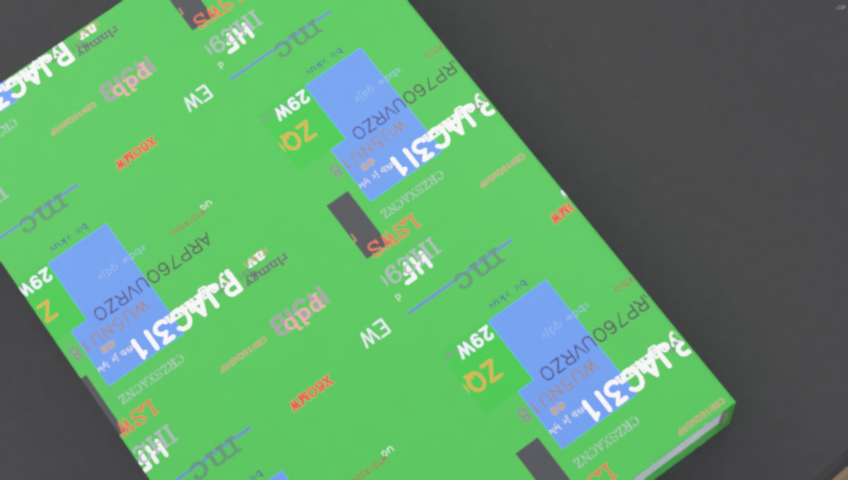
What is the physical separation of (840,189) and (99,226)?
0.784 ft

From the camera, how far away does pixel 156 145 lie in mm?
603

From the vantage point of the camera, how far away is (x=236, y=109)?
60.5 centimetres

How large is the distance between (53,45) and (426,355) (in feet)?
0.596

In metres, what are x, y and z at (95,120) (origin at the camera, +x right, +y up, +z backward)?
(-0.106, 0.039, -0.607)

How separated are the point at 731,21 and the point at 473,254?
128mm

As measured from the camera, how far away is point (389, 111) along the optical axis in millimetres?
600

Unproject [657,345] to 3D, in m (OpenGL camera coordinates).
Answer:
(0.071, -0.032, -0.568)

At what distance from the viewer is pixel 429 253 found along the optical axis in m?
0.584

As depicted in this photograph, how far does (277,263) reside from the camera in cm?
58.6

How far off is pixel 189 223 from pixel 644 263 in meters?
0.147

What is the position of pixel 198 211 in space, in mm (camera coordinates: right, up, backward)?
(-71, 9, -594)

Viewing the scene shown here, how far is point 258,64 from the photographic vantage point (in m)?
0.609

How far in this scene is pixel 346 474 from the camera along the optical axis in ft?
1.846

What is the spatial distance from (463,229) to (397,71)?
0.191 feet

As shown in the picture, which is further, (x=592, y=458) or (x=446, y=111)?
(x=446, y=111)

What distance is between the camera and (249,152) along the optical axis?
0.599m

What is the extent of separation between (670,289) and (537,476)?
84 millimetres

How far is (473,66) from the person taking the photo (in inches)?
24.99
